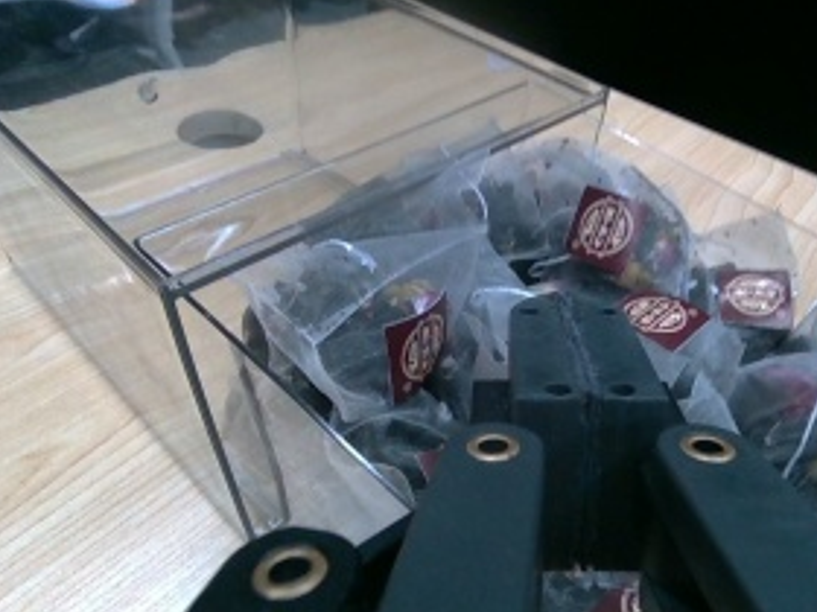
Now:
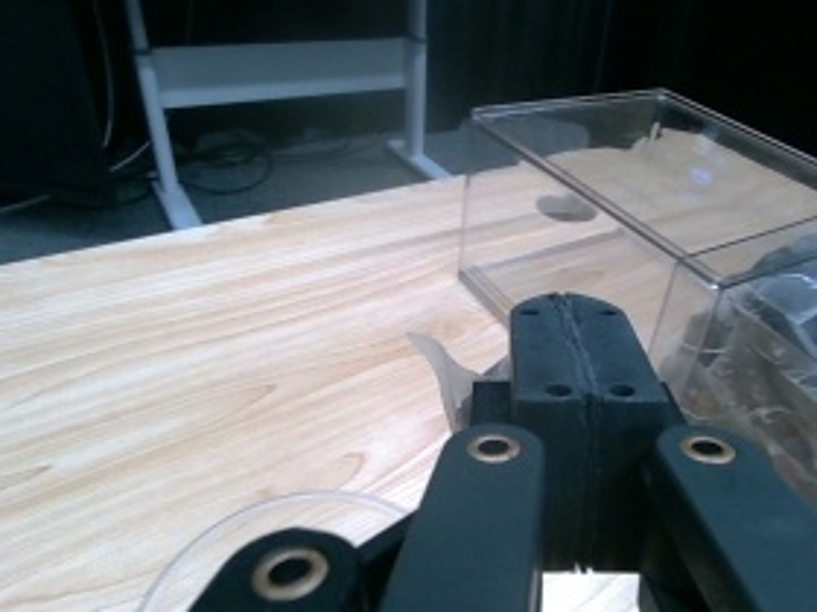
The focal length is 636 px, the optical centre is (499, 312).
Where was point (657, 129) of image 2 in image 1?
[290, 5]
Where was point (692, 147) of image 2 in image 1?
[333, 26]
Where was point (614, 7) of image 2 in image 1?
out of view
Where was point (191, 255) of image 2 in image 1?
out of view
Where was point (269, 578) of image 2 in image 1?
on the gripper
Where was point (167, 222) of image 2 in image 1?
out of view
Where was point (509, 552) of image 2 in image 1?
on the gripper
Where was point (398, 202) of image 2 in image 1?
out of view
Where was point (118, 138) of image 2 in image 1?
out of view
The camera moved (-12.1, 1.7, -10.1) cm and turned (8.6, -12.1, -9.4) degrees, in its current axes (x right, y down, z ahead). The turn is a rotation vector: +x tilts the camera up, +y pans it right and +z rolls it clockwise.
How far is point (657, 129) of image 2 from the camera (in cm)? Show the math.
In image 1: (290, 5)
Lens distortion: small
With the camera's turn undone = (290, 5) rotated by (-8.6, 12.1, 9.4) degrees = (478, 108)
Disparity in x = 478 - 657 = -179 px
Pixels from centre = 478 - 499 = -21 px
Depth = (focal length × move right - pixels from centre × move ahead) / disparity = (636 × (-12.1) - (-21) × (-10.1)) / (-179) = (-7695.6 - 212.1) / (-179) = -7907.7 / (-179) = 44.2 cm
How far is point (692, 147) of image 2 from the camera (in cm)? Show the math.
In image 1: (333, 26)
Lens distortion: small
With the camera's turn undone = (333, 26) rotated by (-8.6, 12.1, 9.4) degrees = (513, 129)
Disparity in x = 513 - 692 = -179 px
Pixels from centre = 513 - 499 = 14 px
Depth = (focal length × move right - pixels from centre × move ahead) / disparity = (636 × (-12.1) - 14 × (-10.1)) / (-179) = (-7695.6 - (-141.4)) / (-179) = -7554.2 / (-179) = 42.2 cm
